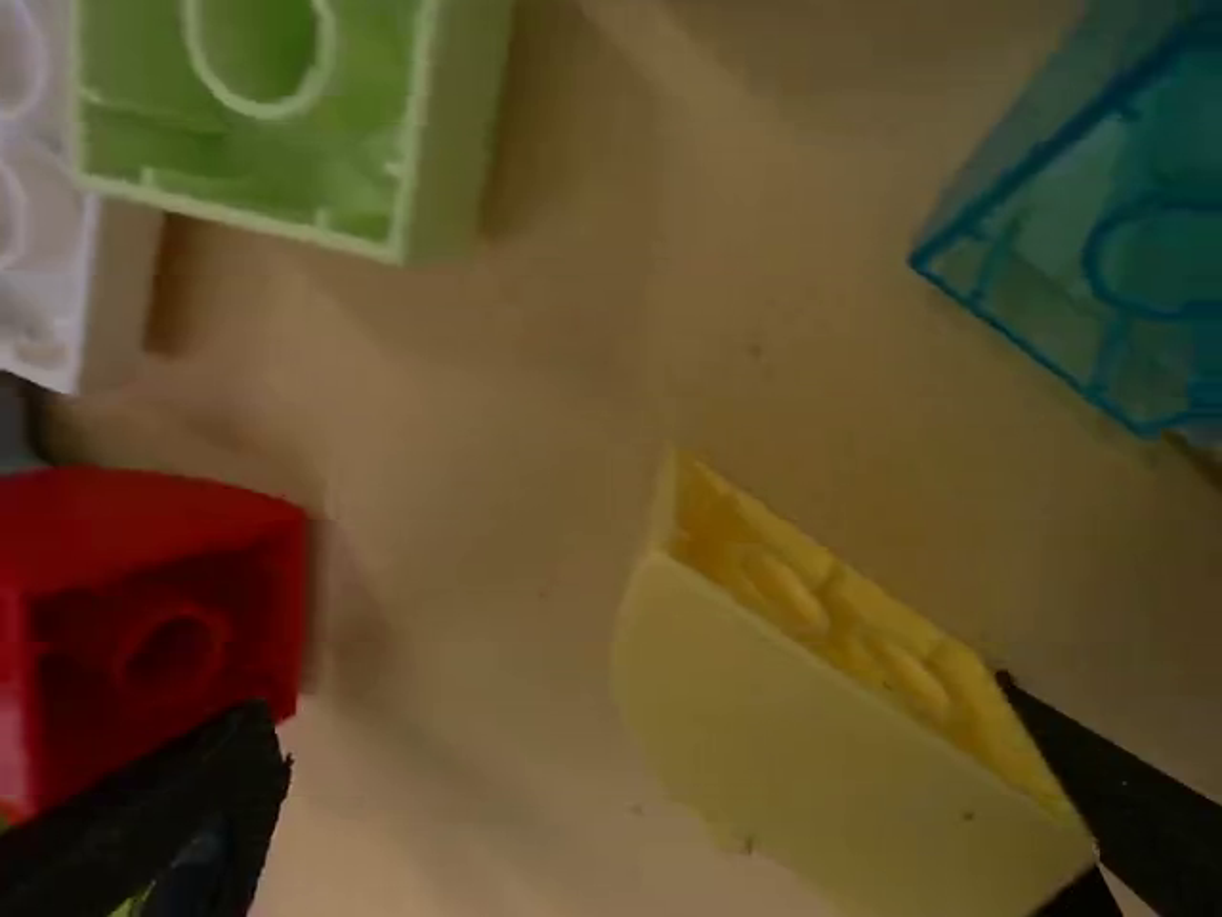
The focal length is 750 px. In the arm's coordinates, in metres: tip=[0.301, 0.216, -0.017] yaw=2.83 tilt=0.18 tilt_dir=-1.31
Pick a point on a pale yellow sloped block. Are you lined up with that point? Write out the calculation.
Pale yellow sloped block: pixel (821, 734)
Where the gripper would land: (636, 697)
Gap right in the picture: about 0.019 m
Gap up in the picture: about 0.018 m, ignoring height (the point only appears below the landing spot because of the viewpoint)
Picture right, in the arm's axes = (cos(yaw), sin(yaw)) = (cos(2.83), sin(2.83)) = (-0.952, 0.307)
Picture up, in the arm's axes = (-sin(yaw), cos(yaw)) = (-0.307, -0.952)
Move = gap right * picture right + gap up * picture up = 0.019 * (-0.952, 0.307) + 0.018 * (-0.307, -0.952) = (-0.024, -0.011) m
Goal = tip + move = (0.301, 0.216) + (-0.024, -0.011) = (0.277, 0.205) m
Distance to move = sqrt((-0.024)^2 + (-0.011)^2) = 0.026 m
Lined up (within 0.02 m)? 0.026 >= 0.02, so no
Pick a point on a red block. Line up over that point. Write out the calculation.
Red block: pixel (163, 633)
Where the gripper would land: (636, 697)
Gap right in the picture: about -0.055 m
Gap up in the picture: about 0.016 m
Picture right, in the arm's axes = (cos(yaw), sin(yaw)) = (cos(2.83), sin(2.83)) = (-0.952, 0.307)
Picture up, in the arm's axes = (-sin(yaw), cos(yaw)) = (-0.307, -0.952)
Move = gap right * picture right + gap up * picture up = -0.055 * (-0.952, 0.307) + 0.016 * (-0.307, -0.952) = (0.047, -0.032) m
Goal = tip + move = (0.301, 0.216) + (0.047, -0.032) = (0.348, 0.184) m
Distance to move = sqrt(0.047^2 + (-0.032)^2) = 0.057 m
Lined up to begin with (within 0.02 m)? 0.057 >= 0.02, so no
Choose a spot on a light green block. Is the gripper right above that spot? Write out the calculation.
Light green block: pixel (287, 115)
Where the gripper would land: (636, 697)
Gap right in the picture: about -0.028 m
Gap up in the picture: about 0.071 m
Picture right, in the arm's axes = (cos(yaw), sin(yaw)) = (cos(2.83), sin(2.83)) = (-0.952, 0.307)
Picture up, in the arm's axes = (-sin(yaw), cos(yaw)) = (-0.307, -0.952)
Move = gap right * picture right + gap up * picture up = -0.028 * (-0.952, 0.307) + 0.071 * (-0.307, -0.952) = (0.005, -0.076) m
Goal = tip + move = (0.301, 0.216) + (0.005, -0.076) = (0.306, 0.140) m
Distance to move = sqrt(0.005^2 + (-0.076)^2) = 0.076 m
Lined up (within 0.02 m)? 0.076 >= 0.02, so no
